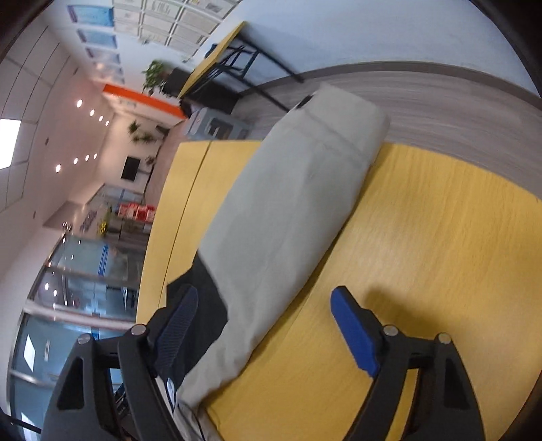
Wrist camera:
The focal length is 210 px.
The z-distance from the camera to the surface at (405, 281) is 5 inches.
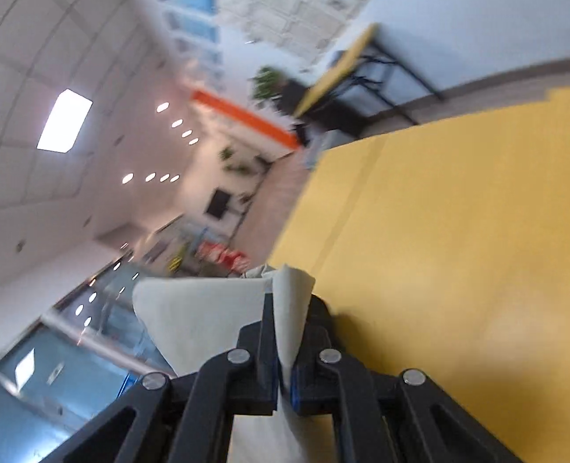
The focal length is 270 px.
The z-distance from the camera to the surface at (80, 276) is 110 inches.
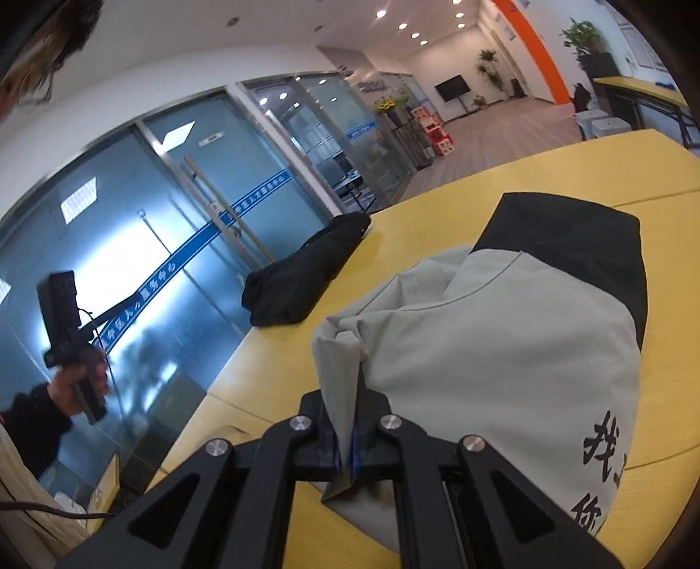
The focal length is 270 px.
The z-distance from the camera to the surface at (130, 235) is 51 inches.
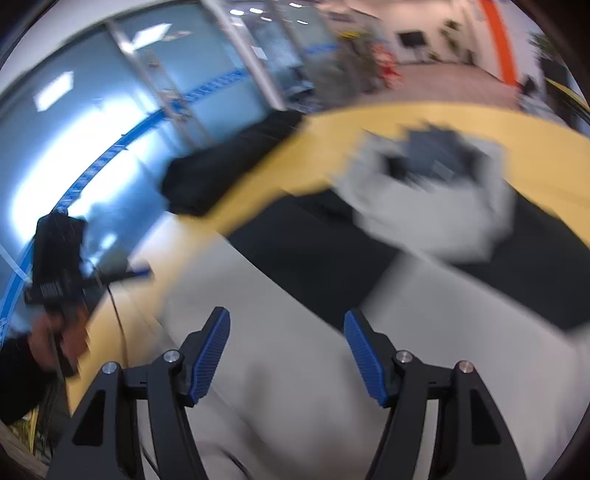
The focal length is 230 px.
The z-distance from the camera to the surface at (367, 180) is 10 inches.
